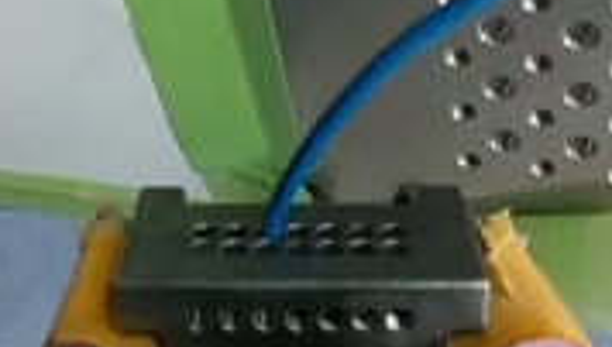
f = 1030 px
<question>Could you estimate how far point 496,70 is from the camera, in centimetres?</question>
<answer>roughly 26.8 centimetres</answer>
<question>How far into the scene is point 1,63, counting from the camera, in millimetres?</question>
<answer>roughly 332 millimetres</answer>
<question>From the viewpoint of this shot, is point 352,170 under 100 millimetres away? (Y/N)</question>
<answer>N</answer>
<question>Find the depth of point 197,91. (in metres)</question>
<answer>roughly 0.311 metres</answer>
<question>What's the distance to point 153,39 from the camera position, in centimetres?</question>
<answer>roughly 29.8 centimetres</answer>
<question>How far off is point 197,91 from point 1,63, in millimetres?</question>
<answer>roughly 70 millimetres</answer>
